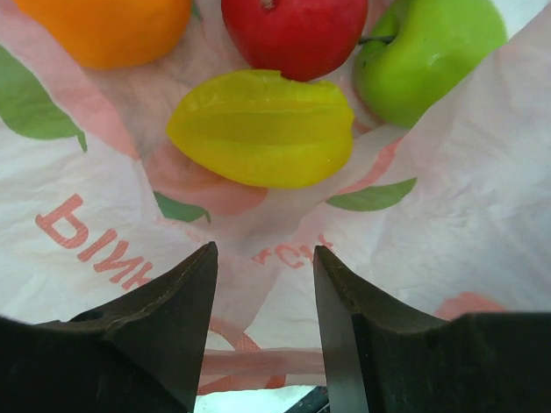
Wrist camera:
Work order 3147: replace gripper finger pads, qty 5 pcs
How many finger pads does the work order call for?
The work order calls for 5 pcs.
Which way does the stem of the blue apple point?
There's no blue apple here; the one with a visible stem at its side is green, and its stem points left.
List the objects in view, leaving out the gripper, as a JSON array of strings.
["orange fruit", "red fruit", "yellow ridged fruit", "green apple", "printed white plastic sheet or bag"]
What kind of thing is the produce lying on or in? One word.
Bag
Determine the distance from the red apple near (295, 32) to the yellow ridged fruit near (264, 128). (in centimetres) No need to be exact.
5 centimeters
